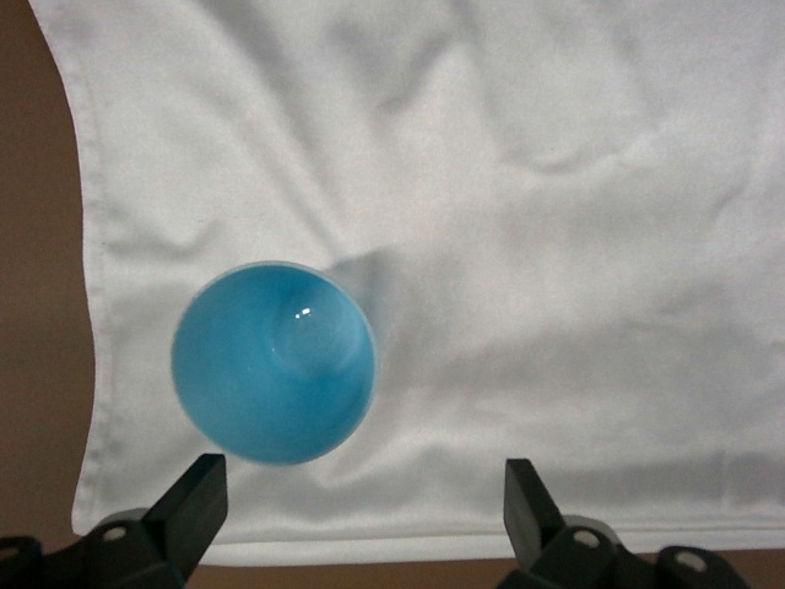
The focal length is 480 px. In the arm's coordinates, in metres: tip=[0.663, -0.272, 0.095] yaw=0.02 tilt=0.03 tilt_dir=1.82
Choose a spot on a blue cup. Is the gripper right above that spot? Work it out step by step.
Blue cup: pixel (274, 350)
Where the gripper would land: (378, 405)
Offset right in the picture ~ -0.055 m
Offset up in the picture ~ 0.031 m
Picture right, in the arm's axes = (cos(yaw), sin(yaw)) = (cos(0.02), sin(0.02)) = (1.000, 0.020)
Picture up, in the arm's axes = (-sin(yaw), cos(yaw)) = (-0.020, 1.000)
Move = offset right * picture right + offset up * picture up = -0.055 * (1.000, 0.020) + 0.031 * (-0.020, 1.000) = (-0.056, 0.030) m
Goal = tip + move = (0.663, -0.272) + (-0.056, 0.030) = (0.607, -0.242) m
Distance to move = sqrt((-0.056)**2 + 0.030**2) = 0.064 m
Lined up (within 0.02 m)? 0.064 >= 0.02, so no
